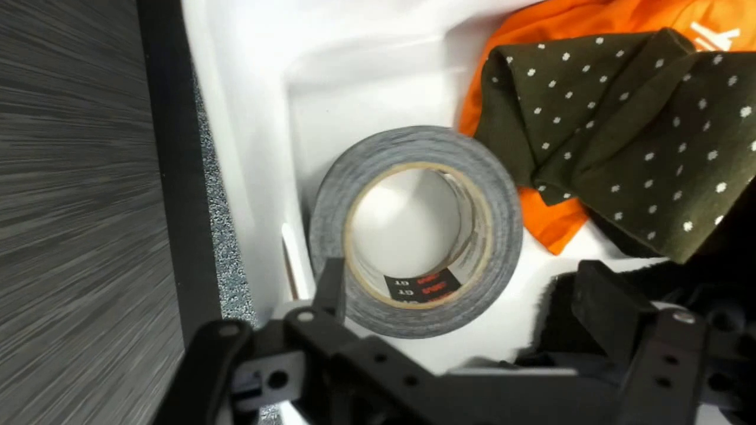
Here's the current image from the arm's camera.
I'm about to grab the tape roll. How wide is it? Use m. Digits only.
0.115
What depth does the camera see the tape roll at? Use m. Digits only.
0.237
